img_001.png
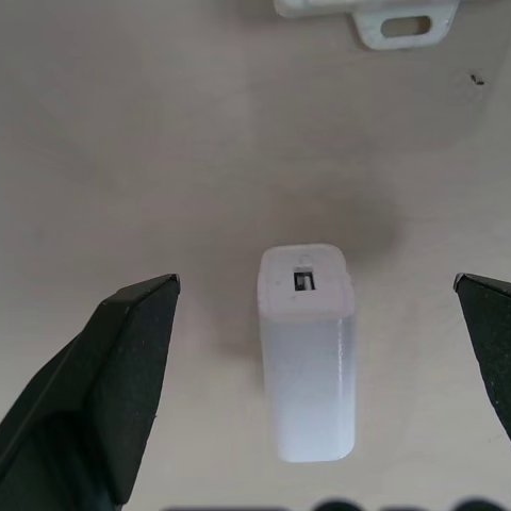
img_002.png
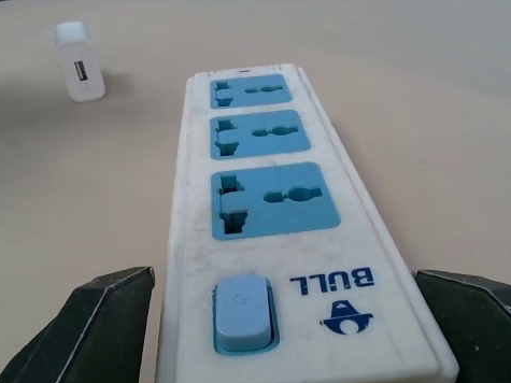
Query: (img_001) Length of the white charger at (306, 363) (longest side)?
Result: 5.7 cm.
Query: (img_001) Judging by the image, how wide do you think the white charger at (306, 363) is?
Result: 2.1 cm.
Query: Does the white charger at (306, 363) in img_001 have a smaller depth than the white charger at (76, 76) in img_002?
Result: Yes.
